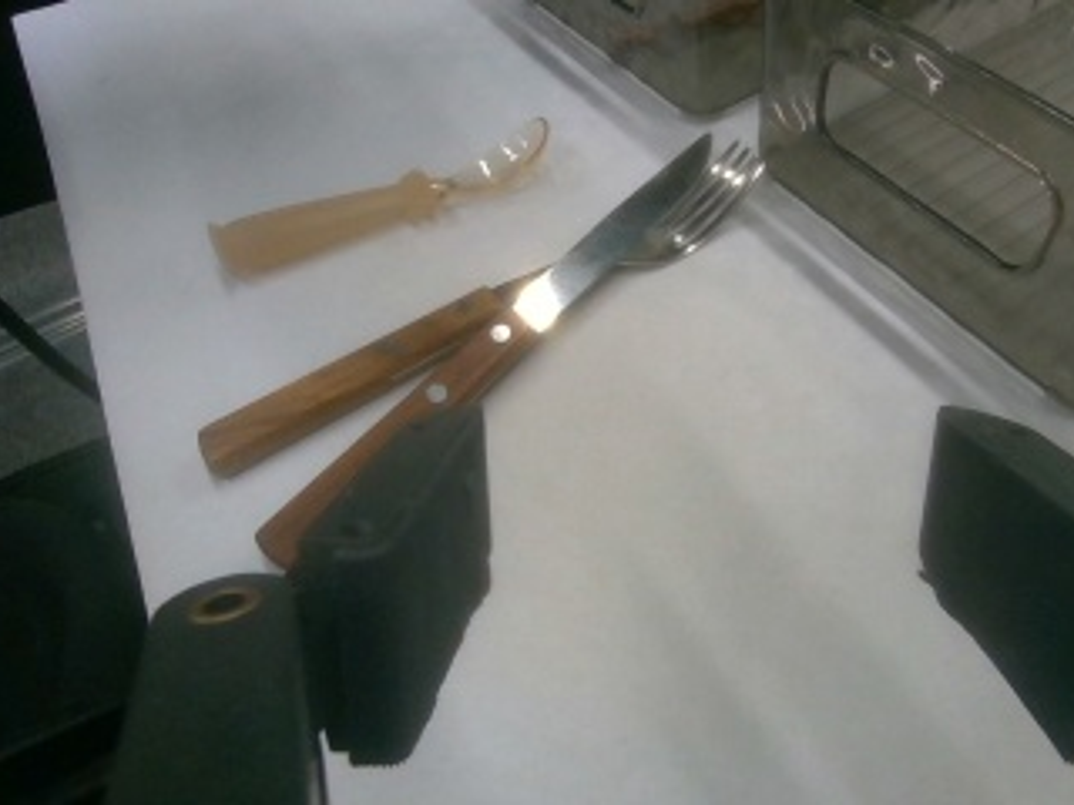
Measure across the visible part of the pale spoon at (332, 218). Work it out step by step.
Real size ~ 12.5 cm
Edge pixels: (219, 256), (541, 150)
Size in the image = sqrt((541 - 219)**2 + (256 - 150)**2) = 339 px
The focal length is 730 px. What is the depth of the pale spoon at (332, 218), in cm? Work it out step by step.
Depth = focal length * real size / size in the image = 730 * 12.5 / 339 = 26.9 cm
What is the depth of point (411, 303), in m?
0.250
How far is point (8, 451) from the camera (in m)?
1.003
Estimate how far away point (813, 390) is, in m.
0.218
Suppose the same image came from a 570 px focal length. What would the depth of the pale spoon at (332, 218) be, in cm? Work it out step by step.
Depth = focal length * real size / size in the image = 570 * 12.5 / 339 = 21.0 cm
